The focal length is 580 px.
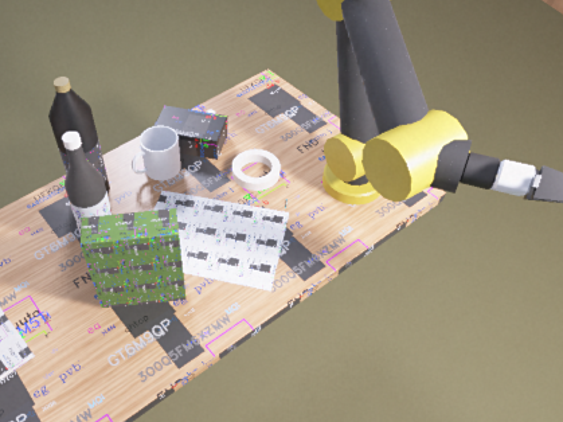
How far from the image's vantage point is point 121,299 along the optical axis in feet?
3.614

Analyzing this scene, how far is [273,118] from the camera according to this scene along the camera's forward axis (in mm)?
1509

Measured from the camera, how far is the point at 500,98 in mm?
2765

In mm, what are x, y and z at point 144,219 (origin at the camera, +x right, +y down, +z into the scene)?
(-240, 15, 999)

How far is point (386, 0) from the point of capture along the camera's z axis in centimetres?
102.4

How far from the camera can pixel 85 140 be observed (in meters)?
1.155

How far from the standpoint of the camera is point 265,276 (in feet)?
3.915

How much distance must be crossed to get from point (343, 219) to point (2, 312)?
0.741 metres

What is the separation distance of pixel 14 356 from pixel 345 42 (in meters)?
0.854

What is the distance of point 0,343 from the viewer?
1035mm

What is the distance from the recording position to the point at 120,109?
102.58 inches

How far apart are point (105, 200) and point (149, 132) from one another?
10.84 inches

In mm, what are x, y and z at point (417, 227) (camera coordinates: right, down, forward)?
(490, 63, 2254)

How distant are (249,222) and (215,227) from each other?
75 millimetres

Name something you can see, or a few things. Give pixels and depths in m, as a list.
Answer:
- bottle [83, 183]: 1.050 m
- box [135, 257]: 1.009 m
